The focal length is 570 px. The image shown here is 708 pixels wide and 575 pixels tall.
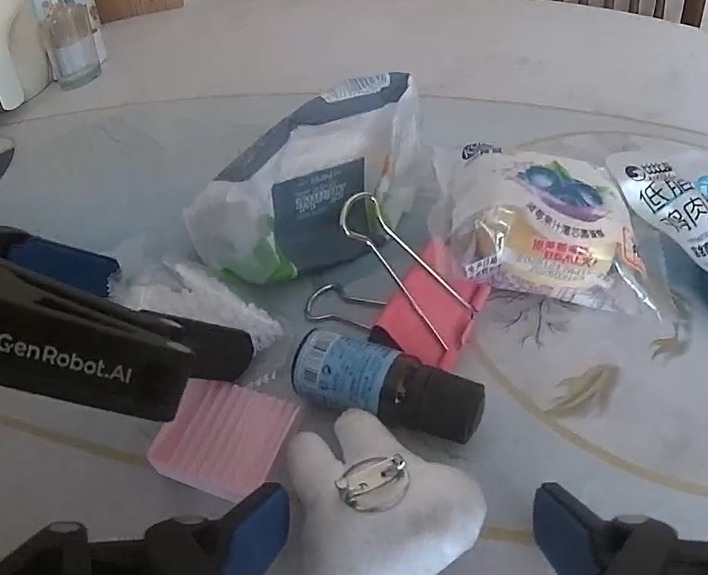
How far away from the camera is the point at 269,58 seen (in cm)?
41.6

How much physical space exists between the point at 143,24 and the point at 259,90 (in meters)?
0.34

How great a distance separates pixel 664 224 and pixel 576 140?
0.10 meters

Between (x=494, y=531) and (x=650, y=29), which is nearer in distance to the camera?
(x=494, y=531)

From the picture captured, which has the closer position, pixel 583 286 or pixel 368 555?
pixel 368 555

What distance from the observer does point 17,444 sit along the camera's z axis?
175 mm

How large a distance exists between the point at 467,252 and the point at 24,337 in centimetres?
13.1

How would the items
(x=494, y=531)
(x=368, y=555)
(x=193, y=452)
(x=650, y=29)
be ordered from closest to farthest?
(x=368, y=555) → (x=494, y=531) → (x=193, y=452) → (x=650, y=29)

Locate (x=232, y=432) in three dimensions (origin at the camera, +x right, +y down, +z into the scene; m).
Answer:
(-0.038, 0.043, 0.167)

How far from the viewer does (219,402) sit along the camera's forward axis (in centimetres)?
17.6

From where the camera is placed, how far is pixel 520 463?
0.496 feet

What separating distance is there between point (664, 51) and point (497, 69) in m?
0.17

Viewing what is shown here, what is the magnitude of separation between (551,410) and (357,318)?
7.4 cm

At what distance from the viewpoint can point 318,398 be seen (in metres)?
0.16

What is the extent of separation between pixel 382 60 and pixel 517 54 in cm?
9.9

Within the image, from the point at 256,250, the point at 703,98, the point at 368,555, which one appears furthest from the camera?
the point at 703,98

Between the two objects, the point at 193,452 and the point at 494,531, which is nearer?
the point at 494,531

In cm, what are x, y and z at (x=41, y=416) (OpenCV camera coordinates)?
(-11.6, 4.3, 18.3)

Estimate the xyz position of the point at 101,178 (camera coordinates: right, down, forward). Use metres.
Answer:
(-0.149, -0.067, 0.309)

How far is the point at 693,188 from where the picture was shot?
19.6 centimetres

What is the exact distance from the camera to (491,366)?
0.583ft

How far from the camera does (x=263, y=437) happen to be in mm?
164

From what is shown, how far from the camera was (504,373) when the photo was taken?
175 millimetres
